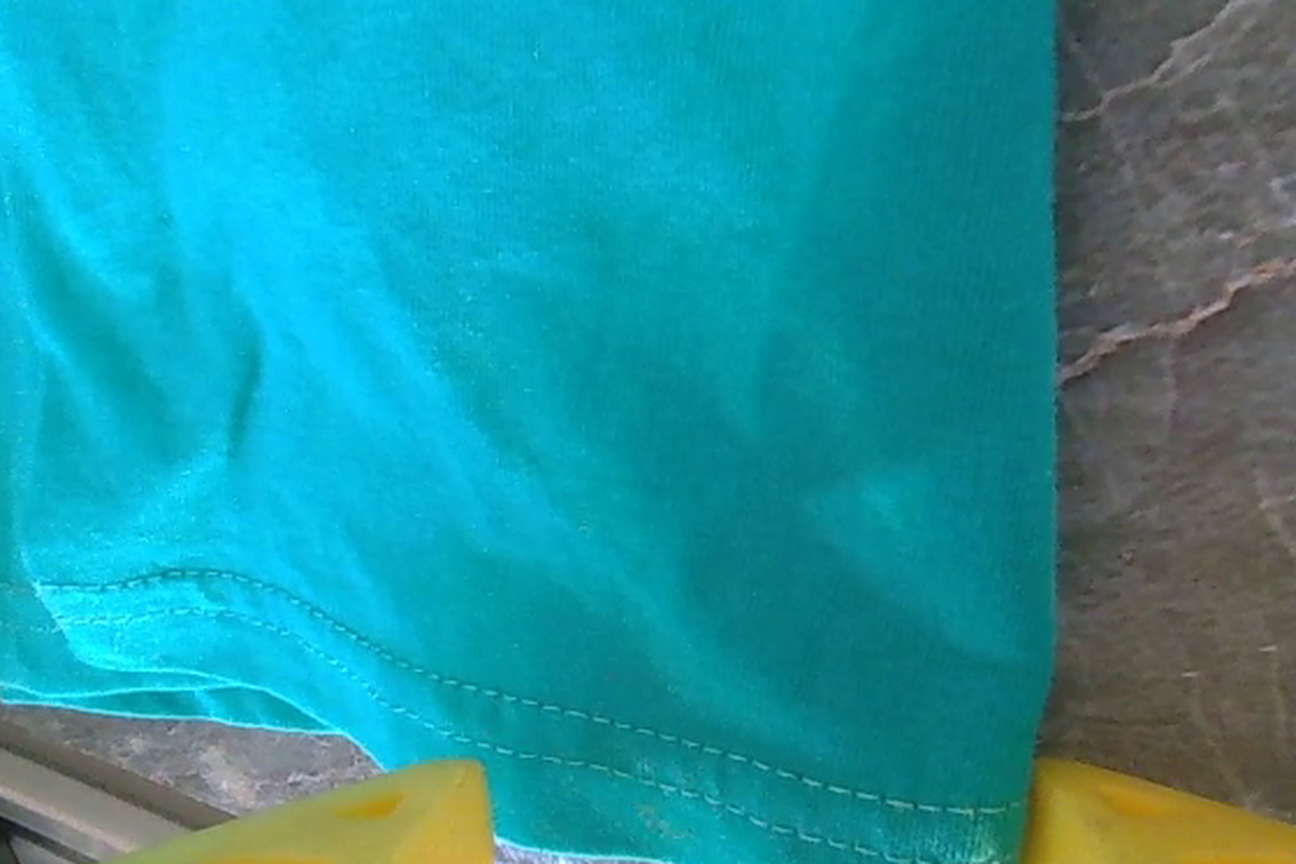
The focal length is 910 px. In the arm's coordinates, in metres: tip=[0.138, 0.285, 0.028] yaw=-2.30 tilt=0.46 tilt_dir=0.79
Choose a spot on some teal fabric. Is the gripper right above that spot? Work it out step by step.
Teal fabric: at (522, 327)
Where the gripper would land: (751, 799)
Error right in the picture ≈ -0.028 m
Error up in the picture ≈ 0.046 m
Picture right, in the arm's axes = (cos(yaw), sin(yaw)) = (cos(-2.30), sin(-2.30)) = (-0.666, -0.746)
Picture up, in the arm's axes = (-sin(yaw), cos(yaw)) = (0.746, -0.666)
Move = error right × picture right + error up × picture up = -0.028 × (-0.666, -0.746) + 0.046 × (0.746, -0.666) = (0.053, -0.010) m
Target = tip + move = (0.138, 0.285) + (0.053, -0.010) = (0.191, 0.275) m
Length of the move = √(0.053² + (-0.010)²) = 0.054 m
Lined up (within 0.02 m)? 0.054 ≥ 0.02, so no
